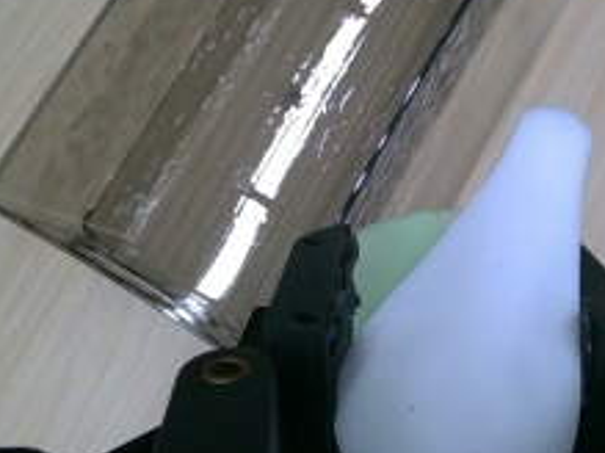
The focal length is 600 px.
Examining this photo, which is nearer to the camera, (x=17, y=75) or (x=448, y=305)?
(x=448, y=305)

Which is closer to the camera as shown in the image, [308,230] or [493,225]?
[493,225]

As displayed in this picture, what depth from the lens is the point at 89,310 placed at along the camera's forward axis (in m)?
0.356

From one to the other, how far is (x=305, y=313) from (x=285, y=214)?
0.263 metres

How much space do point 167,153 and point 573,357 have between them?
31.4 centimetres

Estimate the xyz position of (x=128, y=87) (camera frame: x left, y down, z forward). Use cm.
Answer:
(9.3, -7.6, 34.3)

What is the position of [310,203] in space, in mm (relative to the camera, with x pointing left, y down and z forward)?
(-6, -13, 342)

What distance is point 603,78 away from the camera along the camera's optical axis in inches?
12.59

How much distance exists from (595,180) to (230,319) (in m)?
0.214

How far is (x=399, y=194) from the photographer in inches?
13.05

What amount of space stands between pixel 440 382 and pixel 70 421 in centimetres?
31.5

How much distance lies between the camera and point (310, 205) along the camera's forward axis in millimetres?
342

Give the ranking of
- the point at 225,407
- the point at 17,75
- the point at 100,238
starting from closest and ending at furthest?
the point at 225,407 < the point at 100,238 < the point at 17,75

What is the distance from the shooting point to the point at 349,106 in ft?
1.143

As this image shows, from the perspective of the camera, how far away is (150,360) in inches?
13.48

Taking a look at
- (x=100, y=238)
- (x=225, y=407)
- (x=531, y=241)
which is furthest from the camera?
(x=100, y=238)

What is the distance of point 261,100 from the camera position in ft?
1.180

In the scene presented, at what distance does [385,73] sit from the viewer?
13.71 inches

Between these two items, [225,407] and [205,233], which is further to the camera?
[205,233]

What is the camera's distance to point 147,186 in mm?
363

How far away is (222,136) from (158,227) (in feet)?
0.210

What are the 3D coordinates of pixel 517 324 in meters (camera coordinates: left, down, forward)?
(-0.031, 0.014, 0.081)
